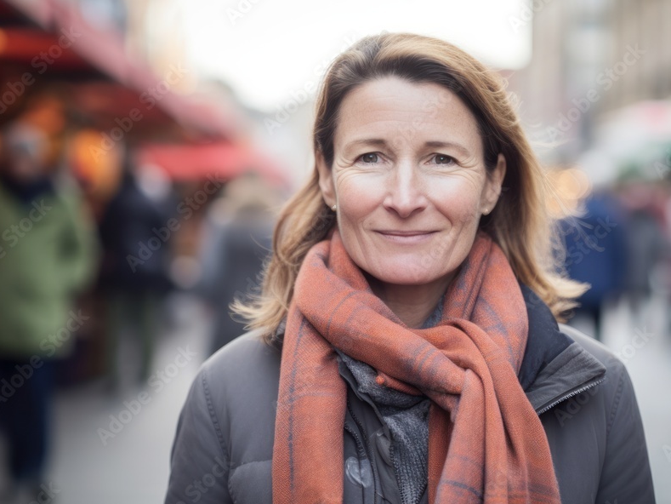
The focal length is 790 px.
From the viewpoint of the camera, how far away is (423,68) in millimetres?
1933

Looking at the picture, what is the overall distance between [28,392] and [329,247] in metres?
3.79

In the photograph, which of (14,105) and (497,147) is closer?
(497,147)

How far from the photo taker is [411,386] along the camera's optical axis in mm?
1889

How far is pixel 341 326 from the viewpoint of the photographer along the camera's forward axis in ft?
6.24

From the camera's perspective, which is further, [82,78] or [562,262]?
[82,78]

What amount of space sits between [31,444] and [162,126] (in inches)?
297

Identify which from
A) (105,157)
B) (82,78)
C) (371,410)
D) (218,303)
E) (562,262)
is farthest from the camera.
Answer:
(105,157)

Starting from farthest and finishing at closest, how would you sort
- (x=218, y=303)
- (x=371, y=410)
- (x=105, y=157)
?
(x=105, y=157)
(x=218, y=303)
(x=371, y=410)

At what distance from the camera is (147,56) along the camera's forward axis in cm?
2806

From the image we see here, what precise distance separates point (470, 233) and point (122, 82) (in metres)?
6.83

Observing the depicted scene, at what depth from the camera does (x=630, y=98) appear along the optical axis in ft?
136

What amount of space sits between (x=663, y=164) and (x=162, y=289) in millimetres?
10464

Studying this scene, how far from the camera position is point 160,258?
843cm

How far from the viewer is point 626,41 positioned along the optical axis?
143 feet

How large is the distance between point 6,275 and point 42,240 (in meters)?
0.33

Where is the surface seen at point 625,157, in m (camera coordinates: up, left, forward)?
(2.21, -6.80, 18.26)

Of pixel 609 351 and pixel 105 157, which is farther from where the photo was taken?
pixel 105 157

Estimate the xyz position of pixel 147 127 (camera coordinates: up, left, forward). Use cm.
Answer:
(187, 282, 1195)

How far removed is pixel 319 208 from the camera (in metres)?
2.30

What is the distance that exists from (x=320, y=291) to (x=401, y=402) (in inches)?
13.4

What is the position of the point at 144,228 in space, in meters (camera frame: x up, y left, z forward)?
(0.24, 1.98, 8.21)

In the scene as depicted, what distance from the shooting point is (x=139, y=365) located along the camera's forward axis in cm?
975
